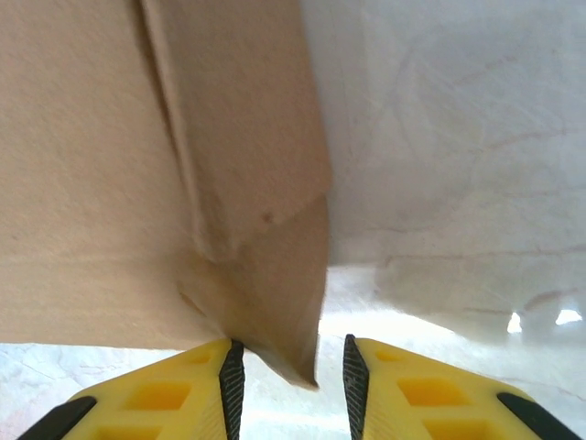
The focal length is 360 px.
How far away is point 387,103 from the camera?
8.7 cm

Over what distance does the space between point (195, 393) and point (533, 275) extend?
8.0 centimetres

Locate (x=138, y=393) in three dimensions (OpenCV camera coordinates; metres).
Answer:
(-0.028, 0.032, 0.066)

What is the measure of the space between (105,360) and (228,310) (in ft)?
0.456

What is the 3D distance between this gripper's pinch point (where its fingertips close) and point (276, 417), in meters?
0.065

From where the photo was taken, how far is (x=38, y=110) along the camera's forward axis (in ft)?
0.213

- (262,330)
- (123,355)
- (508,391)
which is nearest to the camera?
(508,391)

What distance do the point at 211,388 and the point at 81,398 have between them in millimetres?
23

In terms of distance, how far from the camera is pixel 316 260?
95 millimetres

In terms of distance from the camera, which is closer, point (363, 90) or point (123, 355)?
point (363, 90)

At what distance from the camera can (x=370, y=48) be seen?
0.084 metres

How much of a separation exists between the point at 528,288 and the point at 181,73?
9.0 cm

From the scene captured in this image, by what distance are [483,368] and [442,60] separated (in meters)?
0.081

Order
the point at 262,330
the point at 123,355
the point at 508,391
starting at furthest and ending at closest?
the point at 123,355 > the point at 262,330 > the point at 508,391

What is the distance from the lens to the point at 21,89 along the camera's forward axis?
6.4cm

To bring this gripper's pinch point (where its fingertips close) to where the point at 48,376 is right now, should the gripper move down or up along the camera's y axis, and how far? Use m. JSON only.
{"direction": "down", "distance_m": 0.058}

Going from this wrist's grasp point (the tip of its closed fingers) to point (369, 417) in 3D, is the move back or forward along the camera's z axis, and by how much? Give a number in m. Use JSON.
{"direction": "back", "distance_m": 0.026}

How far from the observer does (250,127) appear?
0.212 ft

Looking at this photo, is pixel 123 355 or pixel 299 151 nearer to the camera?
pixel 299 151

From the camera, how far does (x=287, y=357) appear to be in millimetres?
89

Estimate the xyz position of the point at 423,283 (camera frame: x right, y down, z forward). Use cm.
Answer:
(3.7, 1.7, 9.8)

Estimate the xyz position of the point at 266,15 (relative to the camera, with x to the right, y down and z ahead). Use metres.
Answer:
(-0.004, -0.041, 0.070)

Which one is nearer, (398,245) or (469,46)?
(469,46)

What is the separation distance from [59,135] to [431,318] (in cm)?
9.9

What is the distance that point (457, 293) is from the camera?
0.311ft

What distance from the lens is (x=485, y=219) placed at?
3.38 inches

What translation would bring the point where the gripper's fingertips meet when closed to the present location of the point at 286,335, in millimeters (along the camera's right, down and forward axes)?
(-2, -8, -7)
